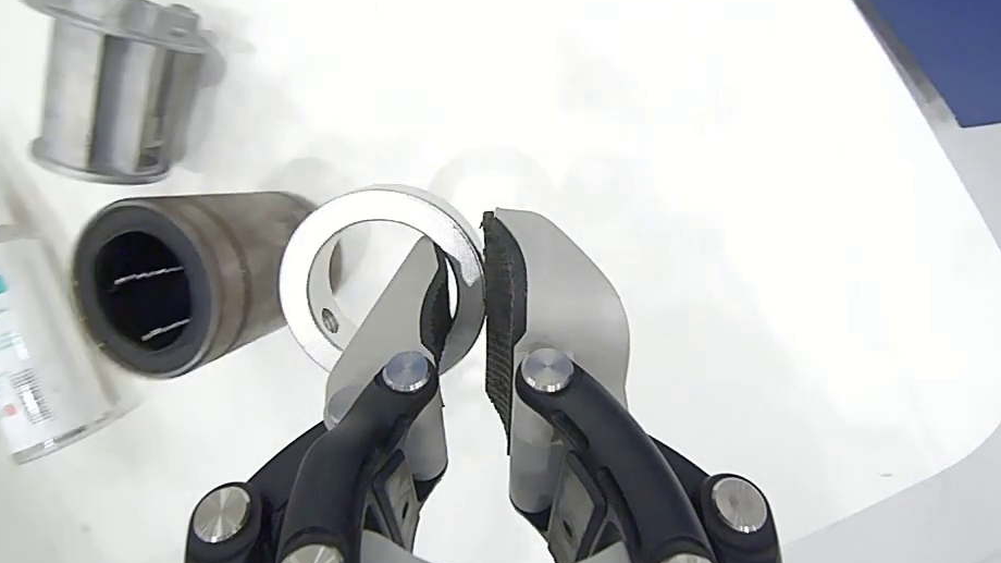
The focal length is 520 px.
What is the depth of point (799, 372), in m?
0.180
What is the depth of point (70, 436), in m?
0.207
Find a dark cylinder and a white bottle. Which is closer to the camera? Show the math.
Dark cylinder: at (170, 288), depth ≈ 16.9 cm
White bottle: at (24, 343), depth ≈ 20.3 cm
Compare the depths: 16.9 < 20.3
Answer: dark cylinder
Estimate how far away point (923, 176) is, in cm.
16.6
